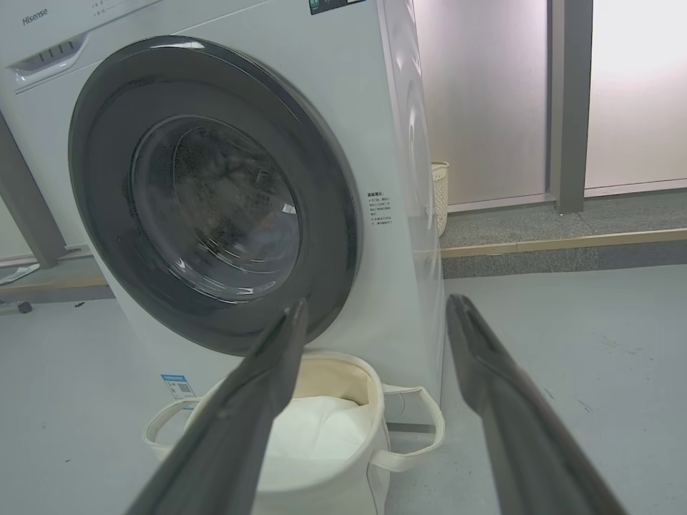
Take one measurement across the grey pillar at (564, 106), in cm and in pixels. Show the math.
Physical size ≈ 11.3 cm
Edge pixels: (550, 106), (588, 106)
Size in pixels = 588 - 550 = 38 px
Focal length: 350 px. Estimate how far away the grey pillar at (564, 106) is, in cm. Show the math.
Depth = focal length × physical size / size in pixels = 350 × 11.3 / 38 = 104.1 cm
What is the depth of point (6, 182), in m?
1.593
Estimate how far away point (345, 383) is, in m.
0.619
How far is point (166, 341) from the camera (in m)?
0.708
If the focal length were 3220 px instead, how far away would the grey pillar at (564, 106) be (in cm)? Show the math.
Depth = focal length × physical size / size in pixels = 3220 × 11.3 / 38 = 957.5 cm
